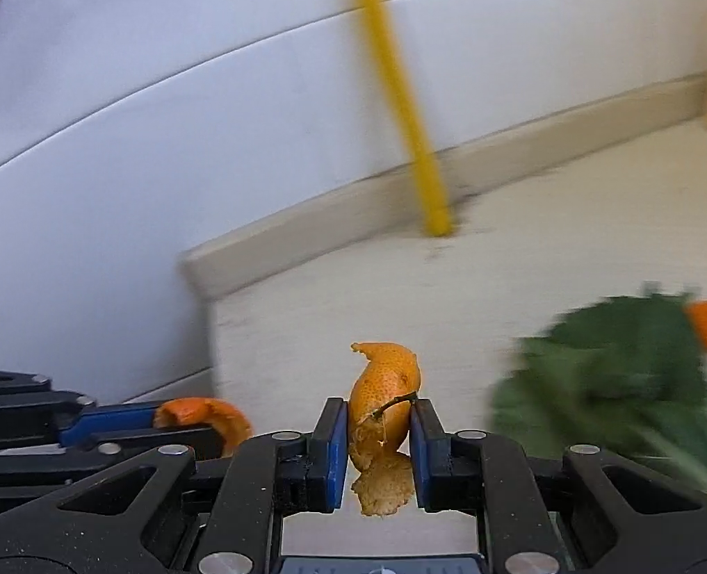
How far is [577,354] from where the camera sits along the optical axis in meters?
0.250

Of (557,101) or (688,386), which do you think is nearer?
(688,386)

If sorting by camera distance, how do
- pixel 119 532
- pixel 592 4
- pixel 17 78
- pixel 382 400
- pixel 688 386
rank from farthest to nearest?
pixel 592 4
pixel 17 78
pixel 688 386
pixel 382 400
pixel 119 532

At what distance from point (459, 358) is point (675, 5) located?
1.322ft

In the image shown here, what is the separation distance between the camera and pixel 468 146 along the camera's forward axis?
1.315 feet

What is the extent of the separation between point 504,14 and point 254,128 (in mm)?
210

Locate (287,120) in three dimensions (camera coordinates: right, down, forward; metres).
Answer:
(-0.049, -0.120, 0.360)

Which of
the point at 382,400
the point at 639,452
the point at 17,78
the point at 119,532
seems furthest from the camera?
the point at 17,78

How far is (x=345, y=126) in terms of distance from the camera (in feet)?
1.227

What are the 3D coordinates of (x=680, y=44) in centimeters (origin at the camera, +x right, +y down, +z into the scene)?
(31.7, -24.2, 39.5)

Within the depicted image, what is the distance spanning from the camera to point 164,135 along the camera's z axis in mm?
341

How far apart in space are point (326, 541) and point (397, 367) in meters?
0.124

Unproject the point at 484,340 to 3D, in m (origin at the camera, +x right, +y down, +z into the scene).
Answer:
(0.075, 0.031, 0.292)

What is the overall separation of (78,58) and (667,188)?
447 mm

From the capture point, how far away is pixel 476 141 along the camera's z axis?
1.325ft

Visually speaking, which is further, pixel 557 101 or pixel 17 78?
pixel 557 101

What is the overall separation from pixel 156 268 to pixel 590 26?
0.414m

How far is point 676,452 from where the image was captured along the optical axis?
0.172 m

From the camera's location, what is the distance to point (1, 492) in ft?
0.367

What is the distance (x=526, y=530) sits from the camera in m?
0.060

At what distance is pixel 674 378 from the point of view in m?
0.213

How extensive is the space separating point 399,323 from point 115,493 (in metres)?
0.258

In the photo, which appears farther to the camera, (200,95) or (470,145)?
(470,145)
